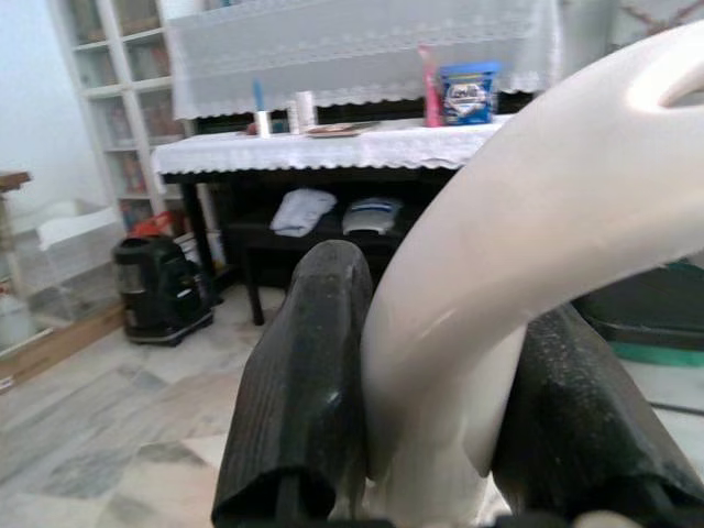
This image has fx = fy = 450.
Operator: What's the distance from my viewpoint to pixel (424, 437)? Reply in plain English.
Robot: About 6.3 cm.
Operator: Straight-line distance, pixel (369, 462) to pixel (411, 462)? Reply in plain English.
Robot: Approximately 0.6 cm.
Operator: How far does pixel (369, 462) lie from the point of view of this shot? Reply in plain English.
Robot: Looks like 6.6 cm.
Operator: Could you estimate how far pixel (411, 462) is from the camera? Reply in plain English.
Robot: Depth: 6.5 cm.
Operator: Tell me the distance from the viewpoint to pixel (432, 76). Reply in plain English.
Robot: The depth is 123.2 cm.
Operator: Which is closer: pixel (92, 457), pixel (452, 473)? Reply in plain English.
Robot: I'd say pixel (452, 473).
Operator: Give me the depth of pixel (365, 472). Reply in plain English.
Robot: Depth: 6.5 cm.
